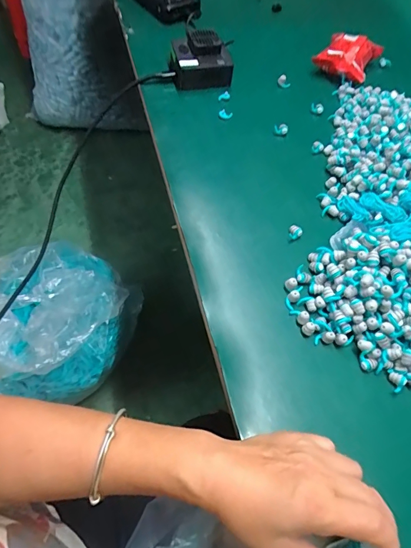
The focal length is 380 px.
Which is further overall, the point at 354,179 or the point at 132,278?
the point at 132,278

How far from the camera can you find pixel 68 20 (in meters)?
1.291

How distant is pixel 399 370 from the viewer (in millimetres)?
349

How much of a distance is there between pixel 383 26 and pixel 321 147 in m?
0.679

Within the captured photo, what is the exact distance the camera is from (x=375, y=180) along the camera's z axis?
0.439 meters

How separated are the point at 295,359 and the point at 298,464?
0.341 ft

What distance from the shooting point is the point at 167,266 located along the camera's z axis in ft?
4.075

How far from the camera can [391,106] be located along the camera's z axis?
1.602 feet

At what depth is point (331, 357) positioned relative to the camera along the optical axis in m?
0.360

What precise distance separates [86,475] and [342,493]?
178 millimetres

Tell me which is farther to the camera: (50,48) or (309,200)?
(50,48)

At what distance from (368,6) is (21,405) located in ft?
3.482

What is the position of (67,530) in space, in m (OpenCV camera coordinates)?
(-0.132, 0.245, 0.362)

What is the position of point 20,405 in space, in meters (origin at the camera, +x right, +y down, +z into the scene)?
(-0.147, 0.104, 0.299)

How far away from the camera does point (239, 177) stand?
1.569 feet

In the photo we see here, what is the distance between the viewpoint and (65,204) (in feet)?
4.637

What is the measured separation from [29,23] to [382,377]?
1630mm

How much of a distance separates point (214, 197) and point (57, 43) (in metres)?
1.208

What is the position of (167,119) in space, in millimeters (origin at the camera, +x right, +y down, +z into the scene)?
(-51, -206, 504)

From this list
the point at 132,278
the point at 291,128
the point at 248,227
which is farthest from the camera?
the point at 132,278

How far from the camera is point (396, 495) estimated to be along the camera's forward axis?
0.322 m

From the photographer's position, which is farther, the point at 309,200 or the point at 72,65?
the point at 72,65

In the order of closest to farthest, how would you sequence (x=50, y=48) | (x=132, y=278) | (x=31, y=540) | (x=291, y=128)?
1. (x=31, y=540)
2. (x=291, y=128)
3. (x=132, y=278)
4. (x=50, y=48)
